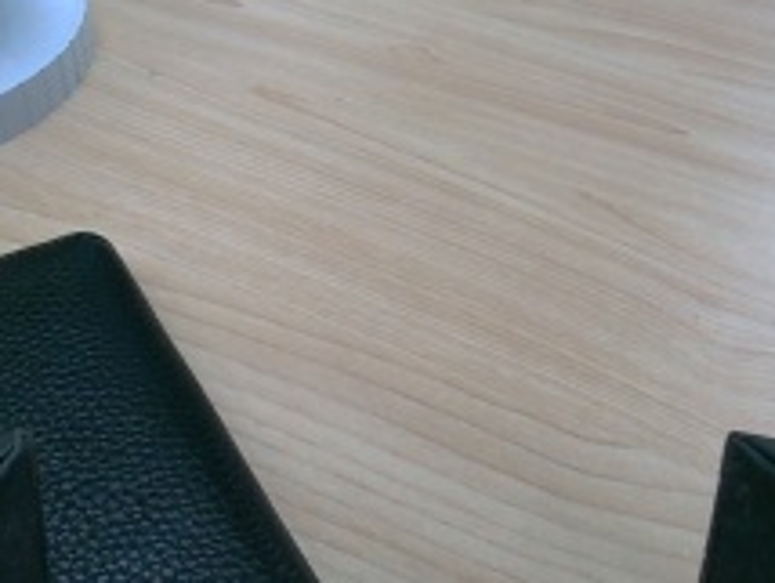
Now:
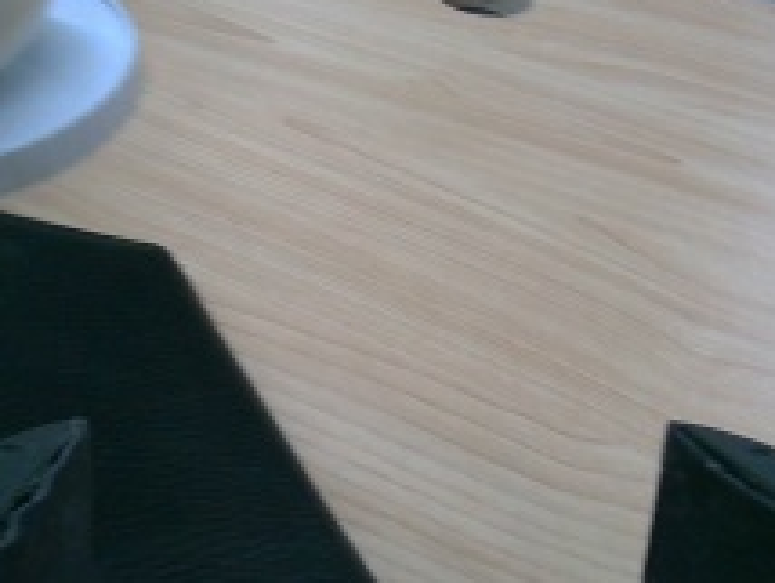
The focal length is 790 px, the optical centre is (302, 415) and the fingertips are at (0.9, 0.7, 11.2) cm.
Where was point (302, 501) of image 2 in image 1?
[260, 520]
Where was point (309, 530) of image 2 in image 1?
[269, 554]
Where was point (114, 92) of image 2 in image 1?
[62, 58]
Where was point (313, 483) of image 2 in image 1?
[273, 499]
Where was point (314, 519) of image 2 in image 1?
[274, 541]
